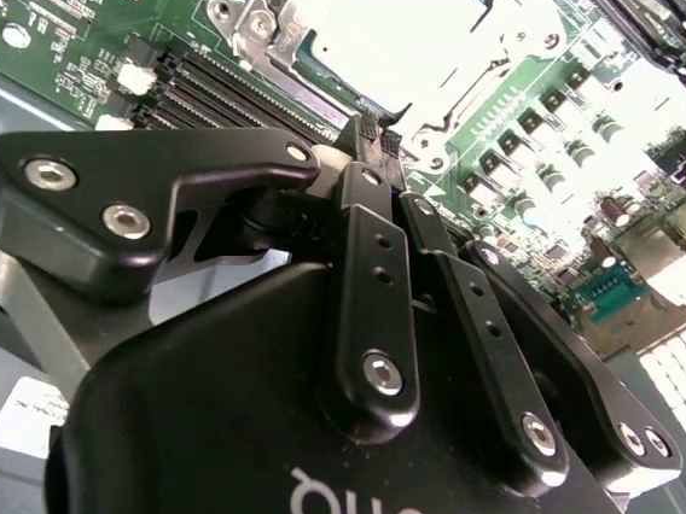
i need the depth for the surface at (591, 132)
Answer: Looking through the camera, the surface at (591, 132) is about 0.181 m away.
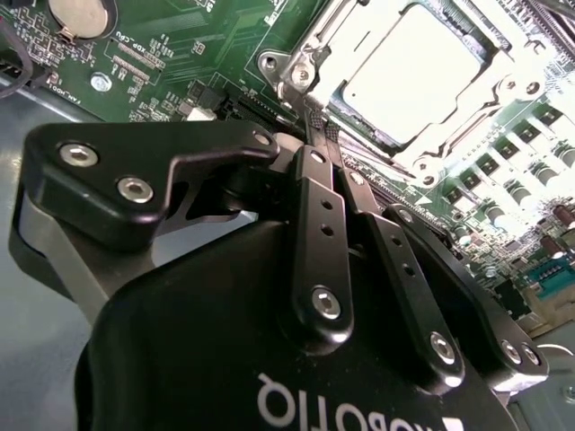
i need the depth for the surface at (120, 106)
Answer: Looking through the camera, the surface at (120, 106) is about 0.151 m away.
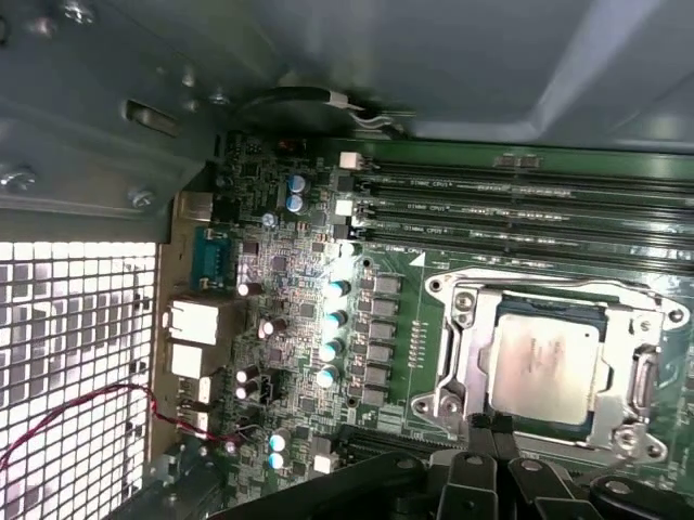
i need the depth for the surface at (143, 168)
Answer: Looking through the camera, the surface at (143, 168) is about 0.139 m away.
